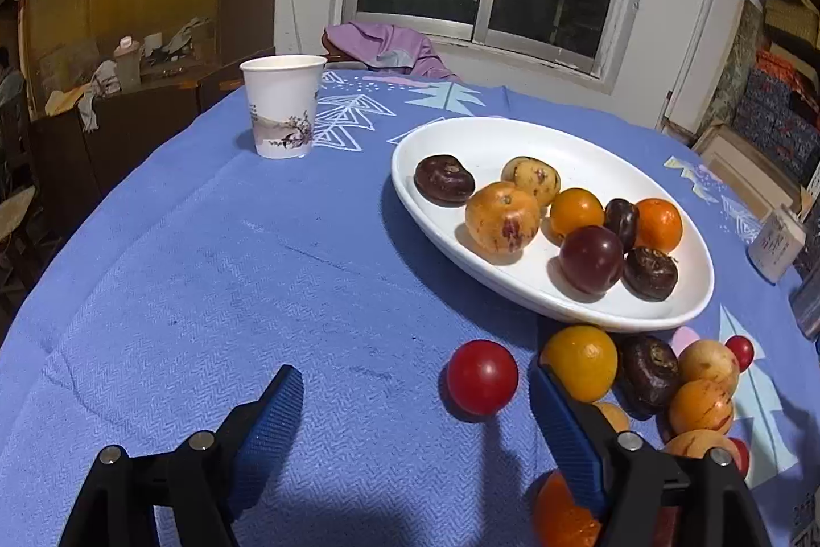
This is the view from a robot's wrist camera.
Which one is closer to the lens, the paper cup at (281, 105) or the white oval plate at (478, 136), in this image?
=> paper cup
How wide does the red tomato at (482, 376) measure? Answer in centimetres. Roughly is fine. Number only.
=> 3
